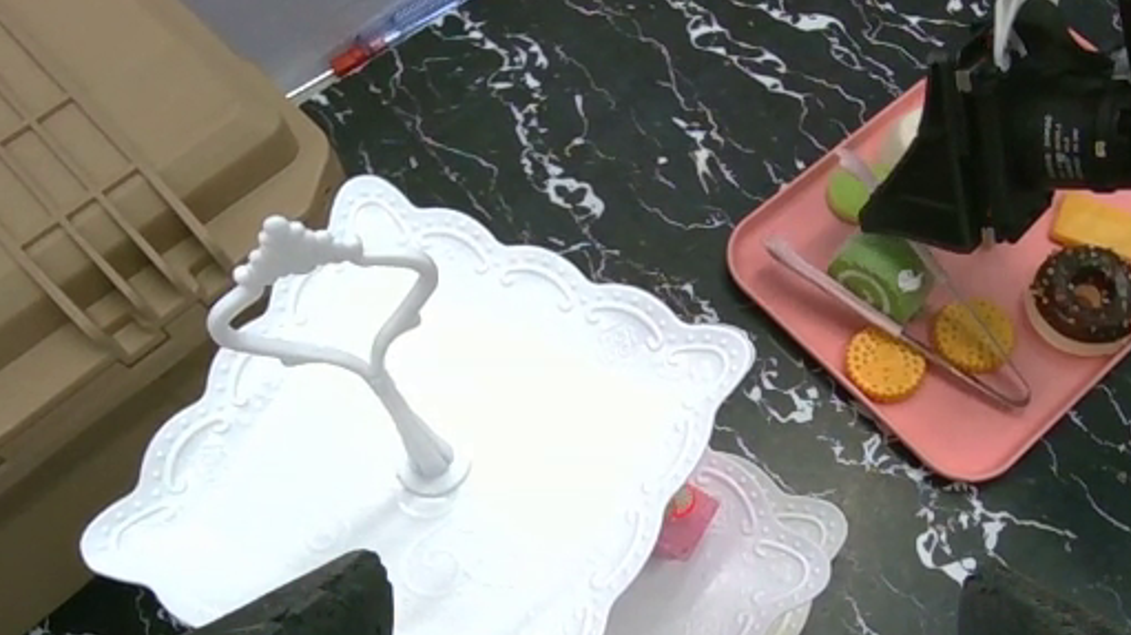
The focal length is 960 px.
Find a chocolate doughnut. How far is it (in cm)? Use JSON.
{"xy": [1085, 304], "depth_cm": 56.6}
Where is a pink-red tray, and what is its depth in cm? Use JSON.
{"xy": [968, 436], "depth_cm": 55.9}
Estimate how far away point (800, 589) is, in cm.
37.6
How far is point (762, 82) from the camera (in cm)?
65.2
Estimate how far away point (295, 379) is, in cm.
29.1
